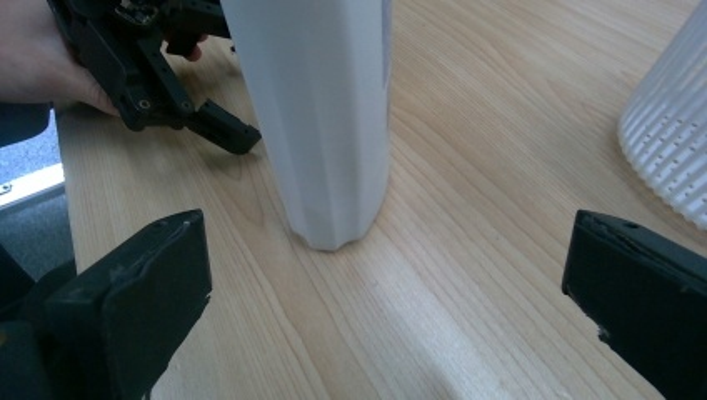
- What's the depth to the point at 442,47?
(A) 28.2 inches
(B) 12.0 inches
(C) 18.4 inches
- (B)
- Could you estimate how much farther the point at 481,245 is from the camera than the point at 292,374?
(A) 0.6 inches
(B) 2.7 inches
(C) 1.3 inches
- (C)
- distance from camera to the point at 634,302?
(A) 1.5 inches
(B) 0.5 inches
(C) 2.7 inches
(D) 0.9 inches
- (C)
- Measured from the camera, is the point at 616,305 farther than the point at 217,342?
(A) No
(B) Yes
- (A)
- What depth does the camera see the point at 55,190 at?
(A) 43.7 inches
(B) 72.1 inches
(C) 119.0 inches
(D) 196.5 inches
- (A)
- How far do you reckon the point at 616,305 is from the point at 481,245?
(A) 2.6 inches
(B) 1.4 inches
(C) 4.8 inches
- (C)
